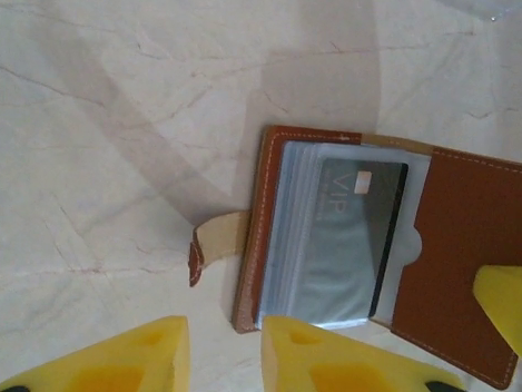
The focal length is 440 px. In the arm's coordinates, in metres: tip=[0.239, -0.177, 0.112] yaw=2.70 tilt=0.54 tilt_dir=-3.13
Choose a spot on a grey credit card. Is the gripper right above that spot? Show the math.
Grey credit card: at (357, 199)
Where the gripper would land: (108, 214)
Error right in the image ≈ 0.116 m
Error up in the image ≈ -0.006 m, after correcting for the viewing angle (in raw pixels, the point is above the landing spot)
Image right, in the arm's axes = (cos(yaw), sin(yaw)) = (cos(2.70), sin(2.70)) = (-0.904, 0.427)
Image up, in the arm's axes = (-sin(yaw), cos(yaw)) = (-0.427, -0.904)
Move = error right · image right + error up · image up = 0.116 · (-0.904, 0.427) + (-0.006) · (-0.427, -0.904) = (-0.102, 0.055) m
New position = tip + move = (0.239, -0.177) + (-0.102, 0.055) = (0.137, -0.122) m
Distance to move = √((-0.102)² + 0.055²) = 0.116 m
Lined up (within 0.02 m)? 0.116 ≥ 0.02, so no
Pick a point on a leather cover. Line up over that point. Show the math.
Leather cover: at (489, 211)
Where the gripper would land: (108, 214)
Error right in the image ≈ 0.156 m
Error up in the image ≈ -0.006 m
Image right, in the arm's axes = (cos(yaw), sin(yaw)) = (cos(2.70), sin(2.70)) = (-0.904, 0.427)
Image up, in the arm's axes = (-sin(yaw), cos(yaw)) = (-0.427, -0.904)
Move = error right · image right + error up · image up = 0.156 · (-0.904, 0.427) + (-0.006) · (-0.427, -0.904) = (-0.138, 0.072) m
New position = tip + move = (0.239, -0.177) + (-0.138, 0.072) = (0.101, -0.105) m
Distance to move = √((-0.138)² + 0.072²) = 0.156 m
Lined up already (within 0.02 m)? 0.156 ≥ 0.02, so no
